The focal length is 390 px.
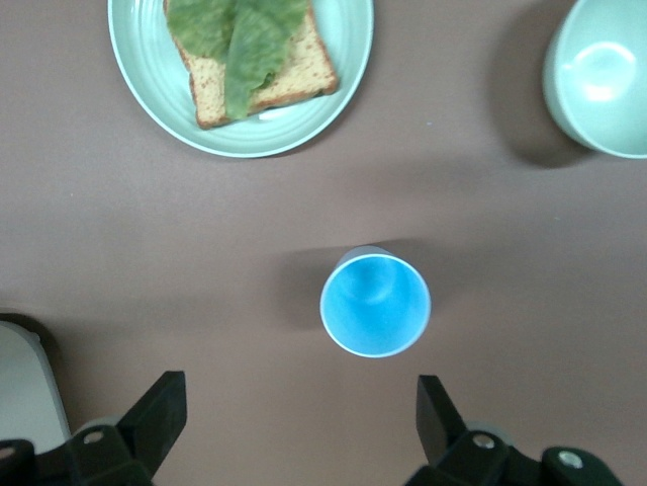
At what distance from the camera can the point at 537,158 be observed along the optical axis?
337 millimetres

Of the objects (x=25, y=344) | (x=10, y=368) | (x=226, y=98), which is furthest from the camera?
(x=25, y=344)

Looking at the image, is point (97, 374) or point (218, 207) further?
point (97, 374)

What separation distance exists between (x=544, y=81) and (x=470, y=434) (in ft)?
0.969

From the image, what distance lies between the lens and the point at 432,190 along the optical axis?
0.343m

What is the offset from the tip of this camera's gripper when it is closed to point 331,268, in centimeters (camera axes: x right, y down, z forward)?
(1.4, -4.3, 19.4)

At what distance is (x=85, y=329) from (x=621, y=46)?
0.523 meters

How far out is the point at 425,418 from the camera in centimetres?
13.6

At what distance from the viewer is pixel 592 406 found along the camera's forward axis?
38.4cm

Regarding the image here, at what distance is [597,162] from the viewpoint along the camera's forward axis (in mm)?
337

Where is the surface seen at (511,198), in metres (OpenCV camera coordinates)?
(0.162, -0.043, 0.344)

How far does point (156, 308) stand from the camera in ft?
1.200

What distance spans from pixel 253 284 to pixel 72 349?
0.189 meters

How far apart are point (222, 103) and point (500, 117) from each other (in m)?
0.230

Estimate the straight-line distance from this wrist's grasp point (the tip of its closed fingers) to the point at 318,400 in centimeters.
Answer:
23.7

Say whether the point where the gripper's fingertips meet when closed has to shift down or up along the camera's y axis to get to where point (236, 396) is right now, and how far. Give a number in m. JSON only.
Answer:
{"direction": "down", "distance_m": 0.084}

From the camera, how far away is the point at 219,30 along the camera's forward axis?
0.949 feet

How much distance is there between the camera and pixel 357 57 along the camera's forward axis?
30.2cm

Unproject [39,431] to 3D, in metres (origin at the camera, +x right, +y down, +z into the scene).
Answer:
(-0.252, 0.162, 0.341)

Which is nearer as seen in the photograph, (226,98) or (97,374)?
(226,98)

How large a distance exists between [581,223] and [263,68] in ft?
0.991

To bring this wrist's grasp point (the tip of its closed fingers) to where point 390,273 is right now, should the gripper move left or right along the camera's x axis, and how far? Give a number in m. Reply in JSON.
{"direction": "right", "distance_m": 0.067}

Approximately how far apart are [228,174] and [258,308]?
0.124 m

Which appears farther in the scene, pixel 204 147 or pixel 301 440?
pixel 301 440

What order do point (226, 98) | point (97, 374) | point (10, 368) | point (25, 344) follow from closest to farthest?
point (226, 98)
point (10, 368)
point (25, 344)
point (97, 374)

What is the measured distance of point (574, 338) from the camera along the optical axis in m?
0.370

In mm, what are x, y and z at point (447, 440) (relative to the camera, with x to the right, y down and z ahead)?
(35, 56, 113)
